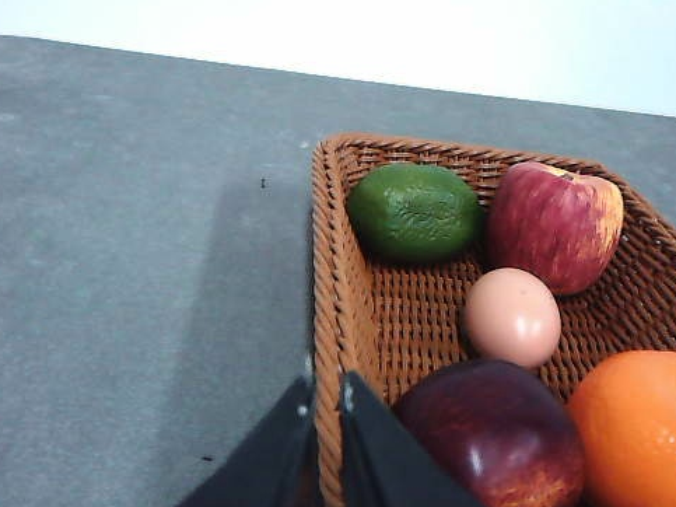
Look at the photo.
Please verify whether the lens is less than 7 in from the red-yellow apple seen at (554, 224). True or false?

false

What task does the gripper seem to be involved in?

It seems to be picking or placing food items at a basket.

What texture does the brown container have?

It has a woven, wicker-like texture with a twisted rim.

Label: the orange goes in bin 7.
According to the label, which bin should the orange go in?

Bin 7

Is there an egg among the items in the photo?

Yes, there is a tan egg among the items.

